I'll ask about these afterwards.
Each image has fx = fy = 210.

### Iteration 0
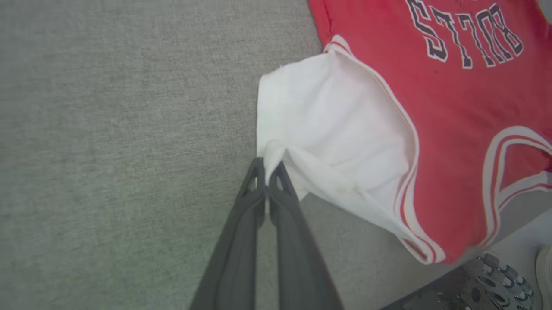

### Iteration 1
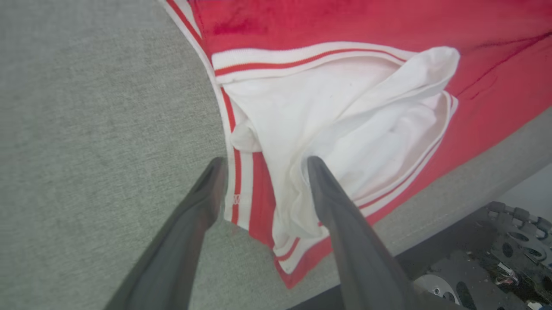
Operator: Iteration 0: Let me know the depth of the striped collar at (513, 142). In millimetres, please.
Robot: 183mm
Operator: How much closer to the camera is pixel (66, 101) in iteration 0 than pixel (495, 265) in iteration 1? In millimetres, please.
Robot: 261mm
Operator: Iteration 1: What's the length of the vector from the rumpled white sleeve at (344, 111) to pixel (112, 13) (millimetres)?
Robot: 170mm
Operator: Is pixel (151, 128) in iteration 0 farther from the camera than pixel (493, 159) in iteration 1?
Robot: no
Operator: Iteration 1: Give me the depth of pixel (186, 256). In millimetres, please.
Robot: 68mm
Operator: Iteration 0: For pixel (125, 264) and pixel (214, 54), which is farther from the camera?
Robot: pixel (214, 54)
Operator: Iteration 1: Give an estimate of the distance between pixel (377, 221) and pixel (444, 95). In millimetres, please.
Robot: 103mm
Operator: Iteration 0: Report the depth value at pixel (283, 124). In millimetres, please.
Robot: 131mm
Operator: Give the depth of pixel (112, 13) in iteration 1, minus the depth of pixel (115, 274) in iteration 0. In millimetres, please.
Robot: 38mm
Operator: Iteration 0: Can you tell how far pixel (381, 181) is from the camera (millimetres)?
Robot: 141mm
